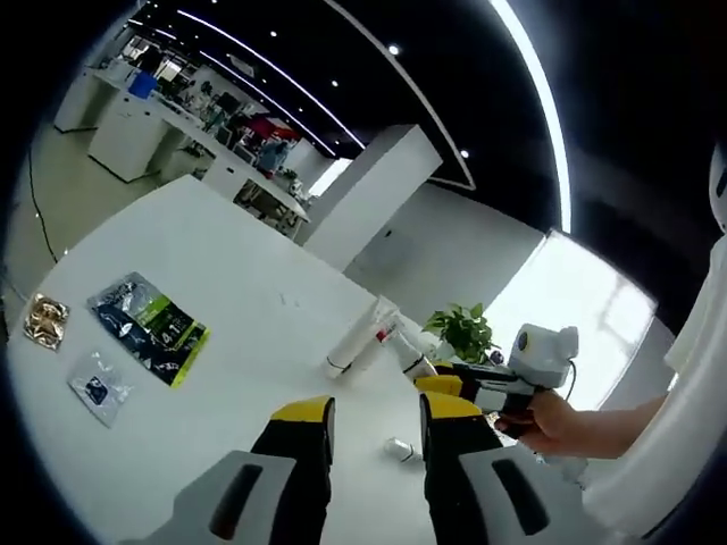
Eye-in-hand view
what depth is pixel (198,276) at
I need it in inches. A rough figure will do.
17 inches
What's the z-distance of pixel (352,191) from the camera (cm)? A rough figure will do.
269 centimetres
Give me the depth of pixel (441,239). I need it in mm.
3103 millimetres
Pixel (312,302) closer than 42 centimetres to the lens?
no
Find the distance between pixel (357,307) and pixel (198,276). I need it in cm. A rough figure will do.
41 centimetres
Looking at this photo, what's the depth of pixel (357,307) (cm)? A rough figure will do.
64 centimetres
